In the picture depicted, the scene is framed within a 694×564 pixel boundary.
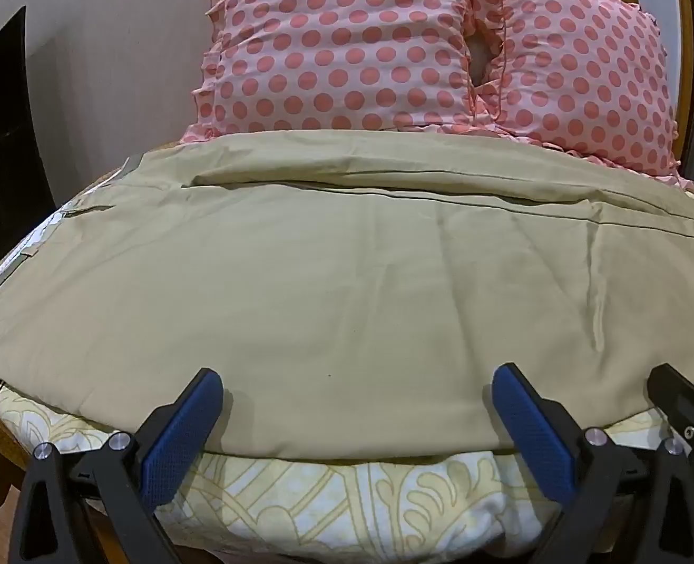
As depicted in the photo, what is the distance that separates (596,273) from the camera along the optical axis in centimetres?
15.5

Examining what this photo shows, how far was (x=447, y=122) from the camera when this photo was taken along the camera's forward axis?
406mm

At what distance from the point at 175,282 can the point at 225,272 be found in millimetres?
29

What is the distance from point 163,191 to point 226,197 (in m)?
0.082

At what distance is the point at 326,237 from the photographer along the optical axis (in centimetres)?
19.0

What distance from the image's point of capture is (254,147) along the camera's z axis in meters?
0.277

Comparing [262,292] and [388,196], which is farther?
[388,196]

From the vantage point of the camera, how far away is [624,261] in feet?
0.538

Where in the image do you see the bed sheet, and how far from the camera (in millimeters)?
(359, 499), 82 millimeters

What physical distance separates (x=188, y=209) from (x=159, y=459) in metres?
0.212

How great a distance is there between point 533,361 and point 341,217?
0.144 meters

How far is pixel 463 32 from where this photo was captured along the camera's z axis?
40.8cm

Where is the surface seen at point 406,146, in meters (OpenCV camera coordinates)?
(0.054, -0.123, 0.274)

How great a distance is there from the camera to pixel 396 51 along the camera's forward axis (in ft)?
1.228

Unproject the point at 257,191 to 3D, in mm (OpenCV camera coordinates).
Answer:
(-72, -73, 247)

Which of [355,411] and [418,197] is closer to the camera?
[355,411]

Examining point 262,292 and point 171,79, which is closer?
point 262,292

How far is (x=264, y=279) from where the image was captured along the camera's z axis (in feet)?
0.532
